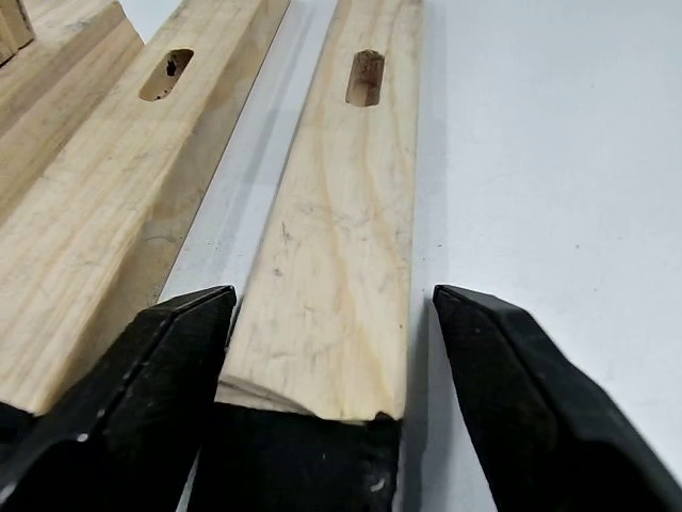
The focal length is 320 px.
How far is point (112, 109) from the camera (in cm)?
11.7
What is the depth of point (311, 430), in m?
0.07
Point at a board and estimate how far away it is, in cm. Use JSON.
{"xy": [91, 240], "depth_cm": 8.9}
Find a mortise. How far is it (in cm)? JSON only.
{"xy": [164, 77], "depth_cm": 13.1}
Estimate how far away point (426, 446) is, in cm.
8.6
